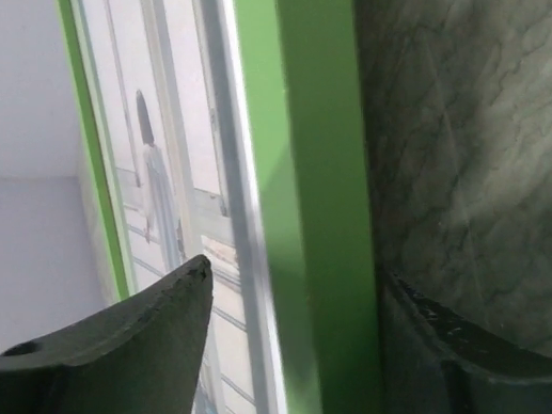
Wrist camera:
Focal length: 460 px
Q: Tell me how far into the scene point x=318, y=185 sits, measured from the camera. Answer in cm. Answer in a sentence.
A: Its depth is about 10.6 cm.
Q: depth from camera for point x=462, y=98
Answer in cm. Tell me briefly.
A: About 11.7 cm.
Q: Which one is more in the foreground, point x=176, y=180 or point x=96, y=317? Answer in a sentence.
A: Point x=96, y=317 sits closer.
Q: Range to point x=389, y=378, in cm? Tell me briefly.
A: About 10.8 cm.
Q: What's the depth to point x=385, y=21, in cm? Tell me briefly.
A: 13.8 cm, roughly.
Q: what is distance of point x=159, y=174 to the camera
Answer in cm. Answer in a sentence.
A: The camera is 24.1 cm from point x=159, y=174.
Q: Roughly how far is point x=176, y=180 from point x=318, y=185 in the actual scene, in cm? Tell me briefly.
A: About 12.9 cm apart.
